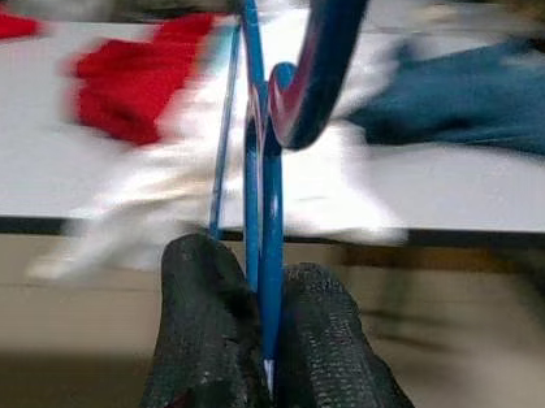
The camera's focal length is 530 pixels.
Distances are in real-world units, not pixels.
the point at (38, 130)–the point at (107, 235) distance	20.1 centimetres
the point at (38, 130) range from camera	47.1 centimetres
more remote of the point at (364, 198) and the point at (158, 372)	the point at (364, 198)
